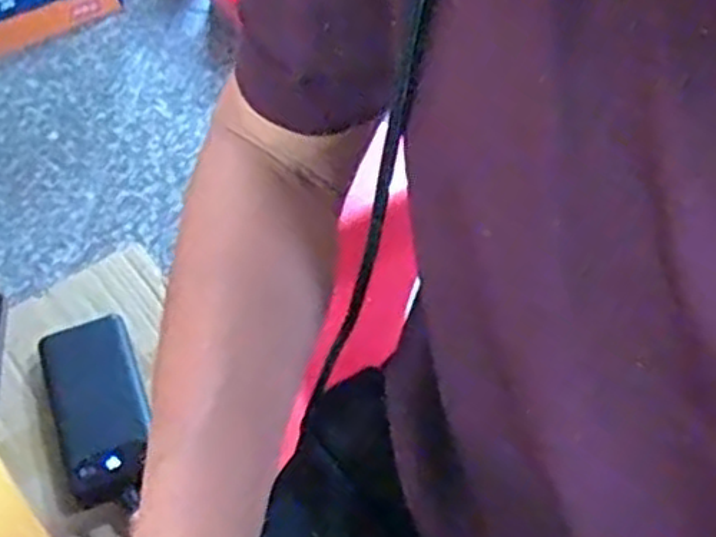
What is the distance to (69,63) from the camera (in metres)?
1.218

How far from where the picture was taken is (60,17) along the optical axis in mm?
1240

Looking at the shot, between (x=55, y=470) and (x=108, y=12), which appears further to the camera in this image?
(x=108, y=12)

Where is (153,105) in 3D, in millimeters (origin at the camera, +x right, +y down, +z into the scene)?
(-272, -217, 1181)

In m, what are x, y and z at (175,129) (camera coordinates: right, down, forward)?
(-0.239, -0.182, 1.161)

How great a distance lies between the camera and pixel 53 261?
1.033 meters

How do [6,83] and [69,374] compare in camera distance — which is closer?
[69,374]

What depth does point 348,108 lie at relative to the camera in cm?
33.0

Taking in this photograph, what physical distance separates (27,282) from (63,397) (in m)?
0.332

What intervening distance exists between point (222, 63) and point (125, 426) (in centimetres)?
68.2

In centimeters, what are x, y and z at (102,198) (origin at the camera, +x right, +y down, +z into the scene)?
(-31.4, -8.6, 108.8)

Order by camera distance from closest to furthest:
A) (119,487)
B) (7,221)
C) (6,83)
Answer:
(119,487), (7,221), (6,83)

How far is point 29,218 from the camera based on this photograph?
1064mm

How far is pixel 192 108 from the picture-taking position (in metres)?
1.188

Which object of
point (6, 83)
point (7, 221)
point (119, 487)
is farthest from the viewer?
point (6, 83)

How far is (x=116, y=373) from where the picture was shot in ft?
2.413

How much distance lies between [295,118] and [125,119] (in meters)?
0.887

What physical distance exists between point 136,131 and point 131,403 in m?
0.530

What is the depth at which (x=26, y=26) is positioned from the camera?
3.983 feet

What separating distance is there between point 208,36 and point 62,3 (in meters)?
0.201

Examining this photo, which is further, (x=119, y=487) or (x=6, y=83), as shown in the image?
(x=6, y=83)

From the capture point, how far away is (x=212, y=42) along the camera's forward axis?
125.4cm

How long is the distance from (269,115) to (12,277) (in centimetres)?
76.9
